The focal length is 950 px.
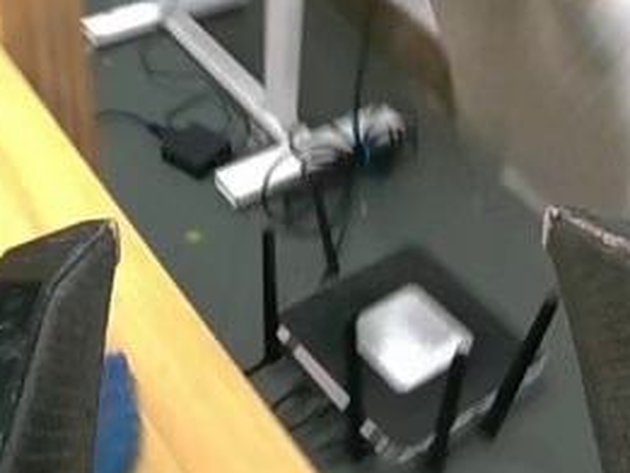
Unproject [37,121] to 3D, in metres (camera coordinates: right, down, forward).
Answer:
(-0.123, -0.051, 0.407)

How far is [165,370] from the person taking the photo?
0.312 metres

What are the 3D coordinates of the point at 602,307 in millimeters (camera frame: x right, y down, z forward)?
(28, 7, 97)

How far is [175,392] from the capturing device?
1.006 ft

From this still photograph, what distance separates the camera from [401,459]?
1029 mm

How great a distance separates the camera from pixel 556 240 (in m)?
0.110

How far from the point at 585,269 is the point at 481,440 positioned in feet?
3.360

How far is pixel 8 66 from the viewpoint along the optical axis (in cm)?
43.9

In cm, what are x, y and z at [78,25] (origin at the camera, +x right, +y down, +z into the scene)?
(-12.6, -11.2, 48.6)

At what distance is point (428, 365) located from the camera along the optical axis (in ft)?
3.584

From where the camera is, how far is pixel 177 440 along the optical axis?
0.295 metres

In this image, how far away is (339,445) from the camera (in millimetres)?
1058

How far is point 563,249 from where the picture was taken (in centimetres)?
10.8
